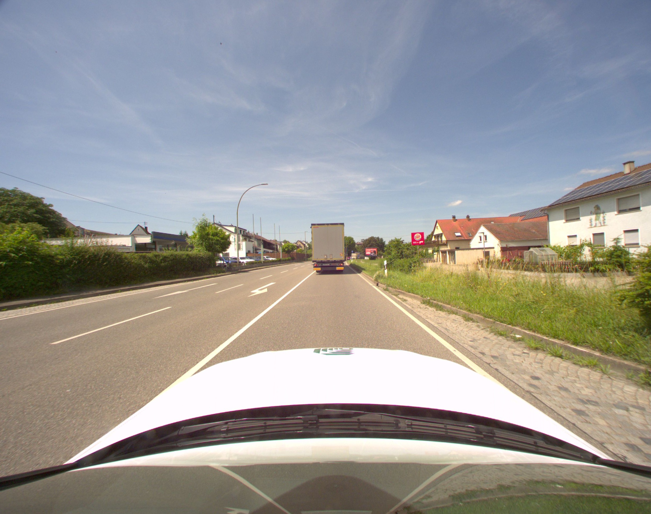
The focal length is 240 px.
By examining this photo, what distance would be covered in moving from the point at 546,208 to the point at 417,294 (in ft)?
97.6

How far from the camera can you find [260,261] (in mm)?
34369

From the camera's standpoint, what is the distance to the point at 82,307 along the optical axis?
26.4ft

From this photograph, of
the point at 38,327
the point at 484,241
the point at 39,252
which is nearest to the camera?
the point at 38,327

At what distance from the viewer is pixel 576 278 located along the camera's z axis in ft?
19.2

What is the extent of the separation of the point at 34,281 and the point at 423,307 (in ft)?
48.5

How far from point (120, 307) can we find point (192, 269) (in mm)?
11845

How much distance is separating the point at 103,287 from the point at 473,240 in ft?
161

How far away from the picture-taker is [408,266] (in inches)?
693

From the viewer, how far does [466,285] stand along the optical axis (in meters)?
7.99

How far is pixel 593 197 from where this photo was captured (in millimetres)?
22595

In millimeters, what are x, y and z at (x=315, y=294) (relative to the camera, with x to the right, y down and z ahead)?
(-590, 1508, 9636)

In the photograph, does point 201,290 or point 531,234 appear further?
point 531,234

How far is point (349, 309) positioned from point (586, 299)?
4.94m

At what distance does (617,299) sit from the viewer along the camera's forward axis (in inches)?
141

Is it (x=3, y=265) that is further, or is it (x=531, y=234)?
(x=531, y=234)

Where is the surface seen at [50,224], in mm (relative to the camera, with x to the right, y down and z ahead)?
(-42334, -4597, 36937)

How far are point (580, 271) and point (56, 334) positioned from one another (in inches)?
463

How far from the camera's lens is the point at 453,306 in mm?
6484

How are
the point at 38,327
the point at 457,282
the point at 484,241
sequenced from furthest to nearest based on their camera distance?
the point at 484,241 → the point at 457,282 → the point at 38,327

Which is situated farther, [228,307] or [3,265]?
[3,265]

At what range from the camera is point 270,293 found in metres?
9.95

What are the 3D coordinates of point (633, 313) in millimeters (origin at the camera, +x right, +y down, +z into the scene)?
(4529, 847, 3641)
